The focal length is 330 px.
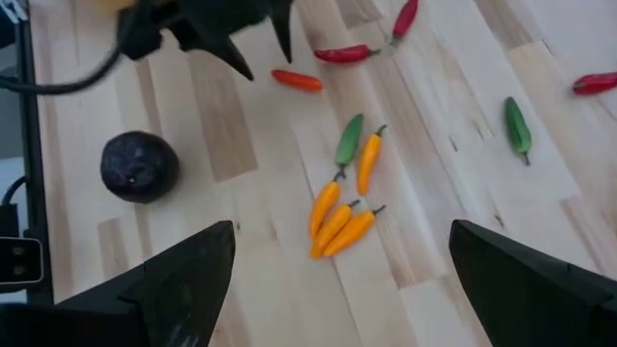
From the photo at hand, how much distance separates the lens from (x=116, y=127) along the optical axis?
1.198 ft

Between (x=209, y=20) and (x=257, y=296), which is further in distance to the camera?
(x=257, y=296)

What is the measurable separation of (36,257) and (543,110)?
0.496 meters

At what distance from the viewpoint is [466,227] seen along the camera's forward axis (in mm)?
97

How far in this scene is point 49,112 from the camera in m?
0.385

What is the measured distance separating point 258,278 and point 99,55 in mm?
324

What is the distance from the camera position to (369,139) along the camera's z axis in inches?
12.12

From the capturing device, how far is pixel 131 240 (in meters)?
0.328

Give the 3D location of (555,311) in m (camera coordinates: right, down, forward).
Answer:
(0.049, 0.028, 0.065)

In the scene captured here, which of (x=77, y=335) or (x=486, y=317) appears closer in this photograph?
(x=77, y=335)

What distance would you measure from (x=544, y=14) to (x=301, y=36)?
0.243m

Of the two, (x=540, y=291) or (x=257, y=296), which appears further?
(x=257, y=296)

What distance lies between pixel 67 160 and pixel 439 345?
0.412 m

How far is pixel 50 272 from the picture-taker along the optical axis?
331 millimetres

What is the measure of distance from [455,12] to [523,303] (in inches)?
13.60

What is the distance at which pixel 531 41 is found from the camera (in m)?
0.320

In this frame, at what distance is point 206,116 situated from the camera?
352mm

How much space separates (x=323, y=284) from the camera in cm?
29.0

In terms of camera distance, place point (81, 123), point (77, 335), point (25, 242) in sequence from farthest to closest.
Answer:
1. point (81, 123)
2. point (25, 242)
3. point (77, 335)

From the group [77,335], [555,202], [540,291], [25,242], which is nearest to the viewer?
[77,335]

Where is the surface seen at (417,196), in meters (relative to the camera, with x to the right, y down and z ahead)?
(0.097, 0.021, 0.297)

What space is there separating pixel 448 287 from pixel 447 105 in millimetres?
166

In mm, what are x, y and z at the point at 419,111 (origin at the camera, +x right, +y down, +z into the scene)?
(106, -59, 318)
